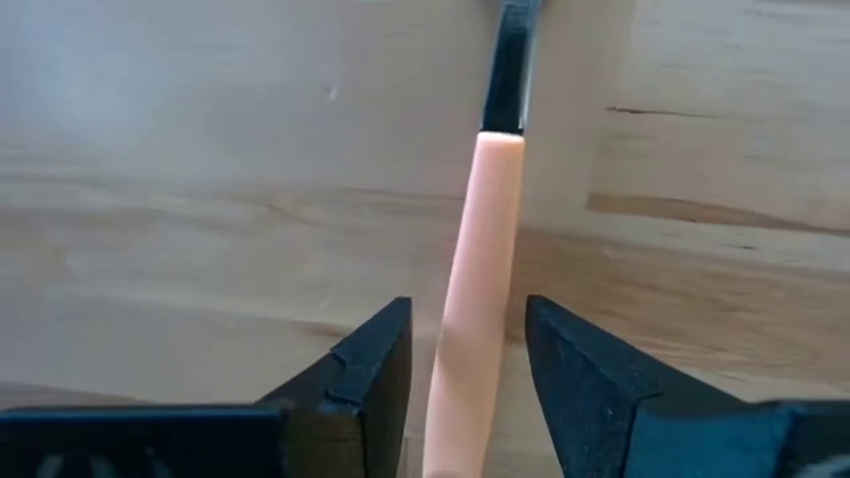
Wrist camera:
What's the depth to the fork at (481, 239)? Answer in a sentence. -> The range from the camera to the fork at (481, 239) is 4.2 in.
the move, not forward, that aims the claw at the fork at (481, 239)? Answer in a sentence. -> To center the fork at (481, 239) on the tool axis, the gripper moves 0.1 in to the right and 0.7 in up.
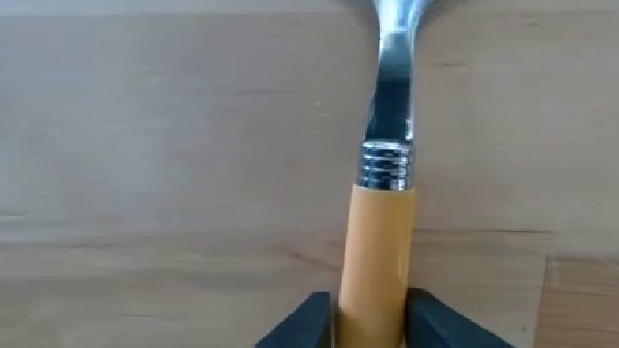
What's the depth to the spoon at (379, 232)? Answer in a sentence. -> The range from the camera to the spoon at (379, 232) is 3.6 in.
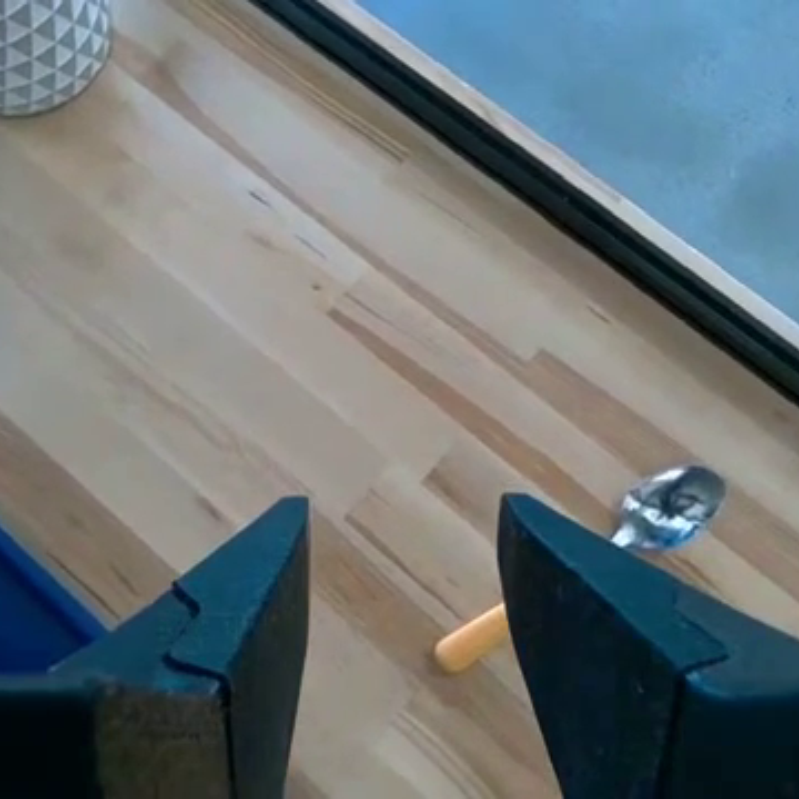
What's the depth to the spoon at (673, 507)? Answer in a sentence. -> The range from the camera to the spoon at (673, 507) is 16.3 in.
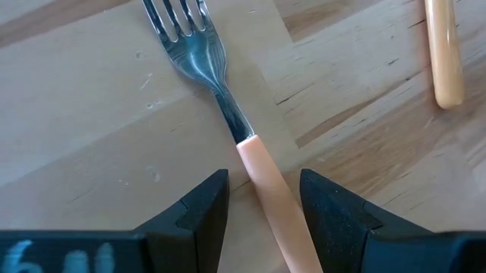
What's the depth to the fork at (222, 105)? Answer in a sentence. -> The range from the camera to the fork at (222, 105) is 3.8 in.
